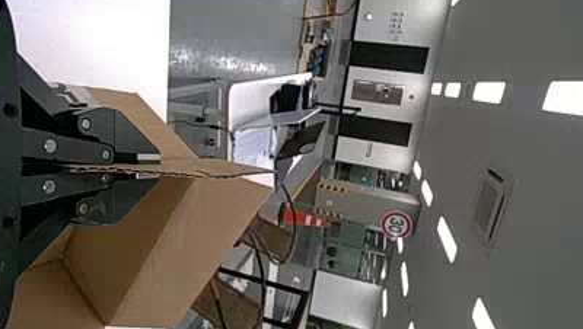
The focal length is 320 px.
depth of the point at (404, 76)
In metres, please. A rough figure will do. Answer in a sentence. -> From the viewpoint of this photo, the point at (404, 76) is 9.2 m away.
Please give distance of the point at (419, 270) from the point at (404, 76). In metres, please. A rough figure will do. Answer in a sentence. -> The vector from the point at (419, 270) to the point at (404, 76) has a length of 5.5 m.
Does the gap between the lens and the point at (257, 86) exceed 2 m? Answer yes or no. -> No.
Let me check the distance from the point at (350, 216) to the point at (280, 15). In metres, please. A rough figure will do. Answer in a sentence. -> Going straight from the point at (350, 216) to the point at (280, 15) covers 5.6 m.
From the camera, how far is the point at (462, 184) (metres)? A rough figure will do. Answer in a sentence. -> The distance from the camera to the point at (462, 184) comes out to 4.9 m.
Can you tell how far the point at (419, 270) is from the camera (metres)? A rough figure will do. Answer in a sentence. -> The image puts the point at (419, 270) at a depth of 6.7 m.
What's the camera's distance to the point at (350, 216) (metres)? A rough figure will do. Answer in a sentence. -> By my estimate, the point at (350, 216) is 7.9 m from the camera.
